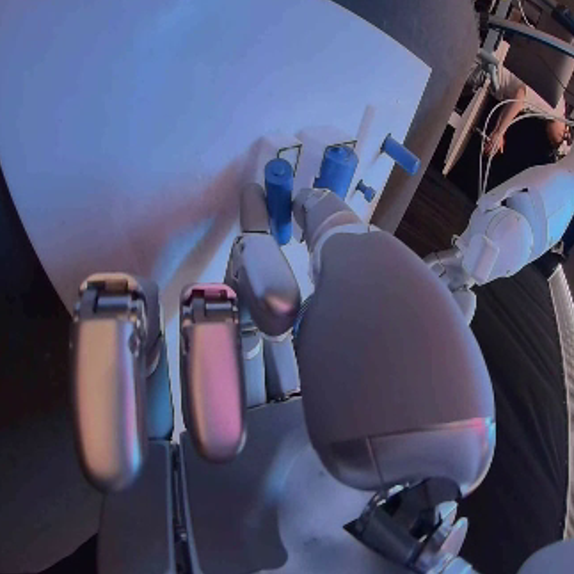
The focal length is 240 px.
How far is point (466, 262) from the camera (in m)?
0.311
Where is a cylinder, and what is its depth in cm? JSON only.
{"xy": [338, 167], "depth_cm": 14.7}
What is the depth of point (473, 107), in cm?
118.5
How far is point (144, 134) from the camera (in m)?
0.075
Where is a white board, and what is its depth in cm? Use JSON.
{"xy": [130, 93], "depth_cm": 6.3}
